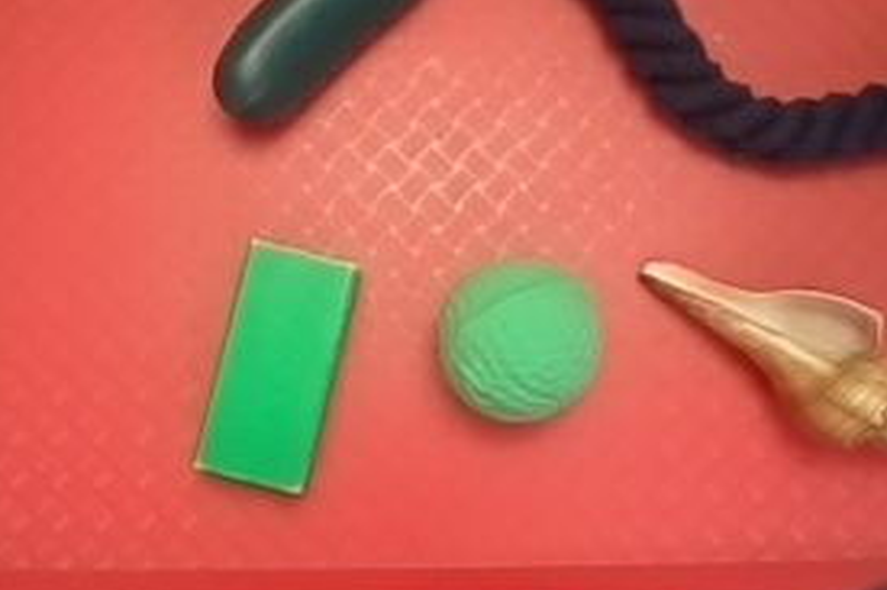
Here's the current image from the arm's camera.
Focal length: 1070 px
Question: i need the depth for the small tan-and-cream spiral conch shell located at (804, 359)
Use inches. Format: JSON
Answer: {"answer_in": 10.7}

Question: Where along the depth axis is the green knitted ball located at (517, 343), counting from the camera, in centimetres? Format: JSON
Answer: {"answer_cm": 25.4}

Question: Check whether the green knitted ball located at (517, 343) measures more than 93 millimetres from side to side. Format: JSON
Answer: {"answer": false}

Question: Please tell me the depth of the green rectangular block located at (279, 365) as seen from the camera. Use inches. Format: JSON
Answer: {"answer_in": 10.9}

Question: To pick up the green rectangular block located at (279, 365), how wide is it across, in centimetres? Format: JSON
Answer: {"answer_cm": 2.9}

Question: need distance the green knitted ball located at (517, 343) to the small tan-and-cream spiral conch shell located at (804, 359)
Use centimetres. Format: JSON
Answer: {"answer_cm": 7.7}

